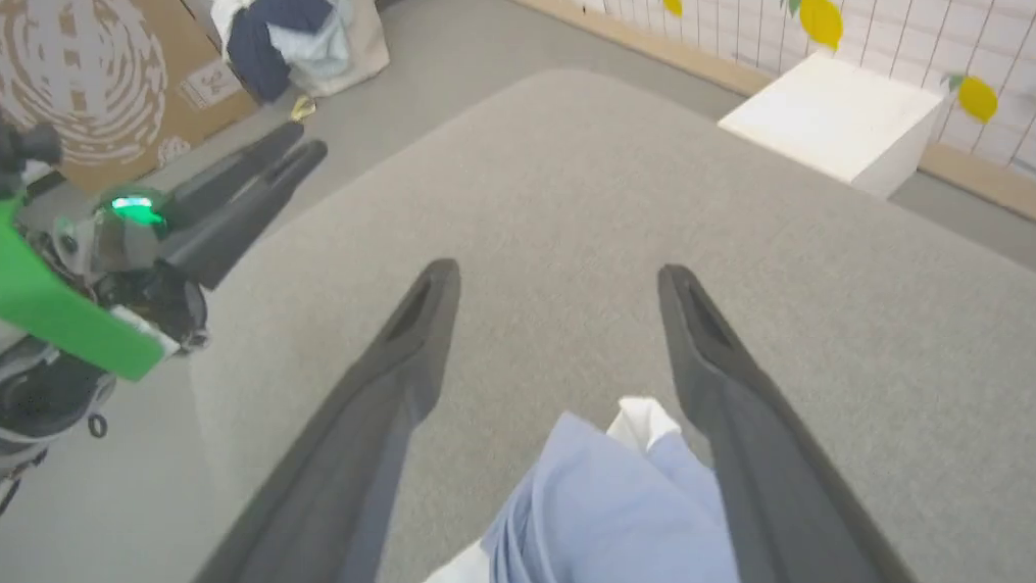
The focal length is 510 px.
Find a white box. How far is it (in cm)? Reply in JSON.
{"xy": [838, 116], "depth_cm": 75.2}
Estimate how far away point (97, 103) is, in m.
1.37
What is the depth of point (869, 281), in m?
0.32
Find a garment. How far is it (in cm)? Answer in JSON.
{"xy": [610, 523], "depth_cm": 22.5}
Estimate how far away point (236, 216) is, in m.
0.23
